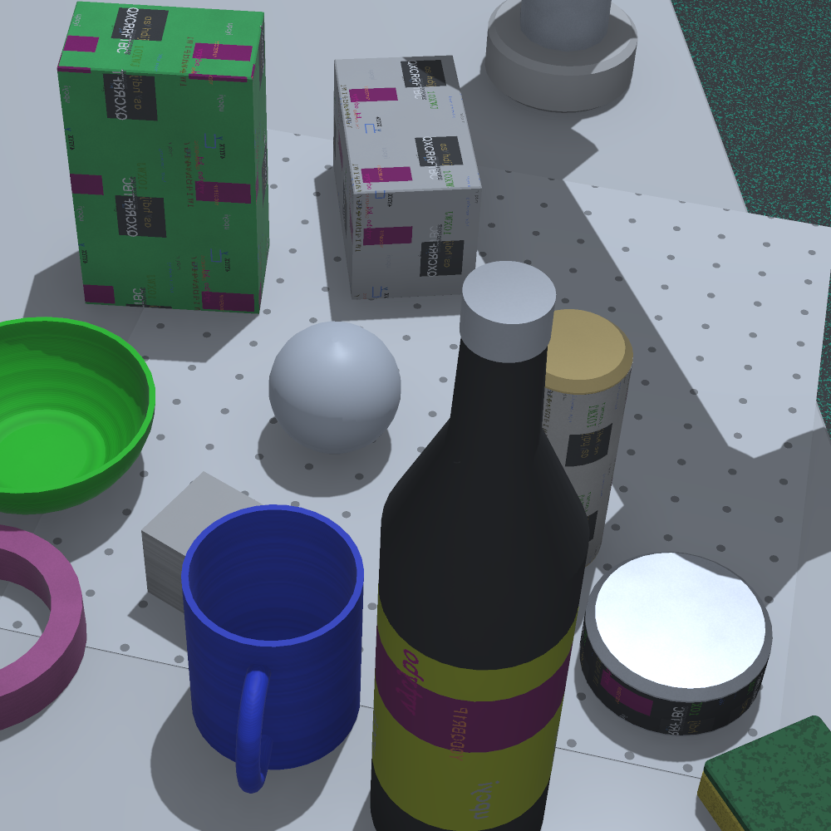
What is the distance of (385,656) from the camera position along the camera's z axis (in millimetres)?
705

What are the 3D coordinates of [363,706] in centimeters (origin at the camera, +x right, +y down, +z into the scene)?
(-2.4, 13.2, 84.3)

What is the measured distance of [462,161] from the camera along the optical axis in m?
0.996

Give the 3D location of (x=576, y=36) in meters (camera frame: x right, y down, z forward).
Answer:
(0.098, -0.232, 1.137)

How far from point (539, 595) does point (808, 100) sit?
2.001 m

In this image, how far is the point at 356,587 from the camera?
775 millimetres

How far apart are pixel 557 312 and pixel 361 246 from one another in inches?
7.80

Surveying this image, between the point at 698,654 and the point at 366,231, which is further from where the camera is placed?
the point at 366,231

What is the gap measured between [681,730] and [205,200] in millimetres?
365

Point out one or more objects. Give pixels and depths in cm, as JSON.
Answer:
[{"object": "mug", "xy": [273, 599], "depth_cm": 84.8}, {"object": "box", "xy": [168, 154], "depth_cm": 94.2}]

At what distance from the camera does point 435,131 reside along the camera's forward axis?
1013 millimetres

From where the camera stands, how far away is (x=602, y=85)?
1.145 meters

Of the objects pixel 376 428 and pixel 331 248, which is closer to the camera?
pixel 376 428

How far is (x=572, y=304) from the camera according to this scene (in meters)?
1.035

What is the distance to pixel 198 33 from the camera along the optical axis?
3.048ft

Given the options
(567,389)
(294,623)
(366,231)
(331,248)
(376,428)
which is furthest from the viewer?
(331,248)

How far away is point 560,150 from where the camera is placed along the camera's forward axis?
1.131 metres

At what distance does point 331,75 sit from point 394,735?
563mm
